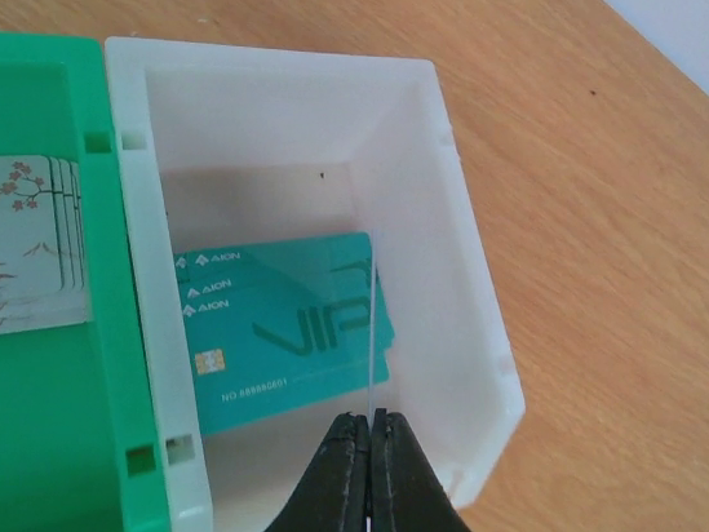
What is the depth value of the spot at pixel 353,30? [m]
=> Around 0.294 meters.
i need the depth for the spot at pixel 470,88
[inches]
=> Roughly 12.5 inches.
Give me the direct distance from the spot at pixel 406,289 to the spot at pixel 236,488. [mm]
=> Best guess: 109 millimeters.
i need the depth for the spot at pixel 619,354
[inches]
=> I'd say 12.1 inches.
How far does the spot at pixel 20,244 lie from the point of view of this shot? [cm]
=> The depth is 18.3 centimeters.
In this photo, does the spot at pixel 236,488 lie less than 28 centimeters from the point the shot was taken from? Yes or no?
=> yes
